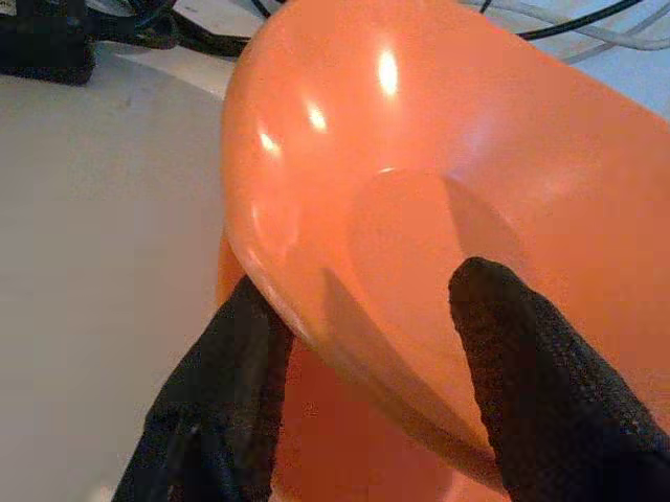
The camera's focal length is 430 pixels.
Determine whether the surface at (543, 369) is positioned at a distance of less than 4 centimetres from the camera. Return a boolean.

false

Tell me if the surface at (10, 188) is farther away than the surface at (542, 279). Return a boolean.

false

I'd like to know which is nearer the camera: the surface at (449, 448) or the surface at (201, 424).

the surface at (201, 424)

